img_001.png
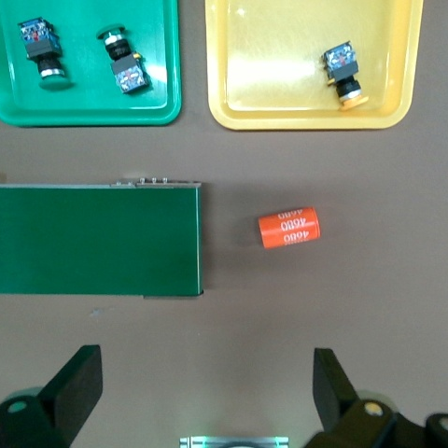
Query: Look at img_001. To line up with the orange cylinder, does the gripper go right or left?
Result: Right.
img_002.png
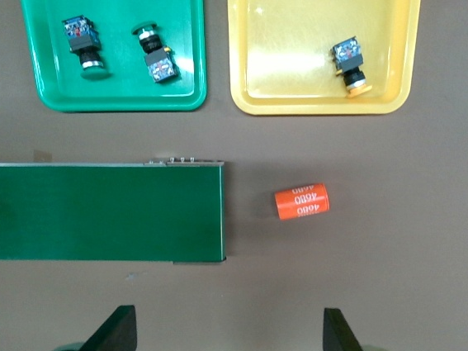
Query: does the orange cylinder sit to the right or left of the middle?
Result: Right.
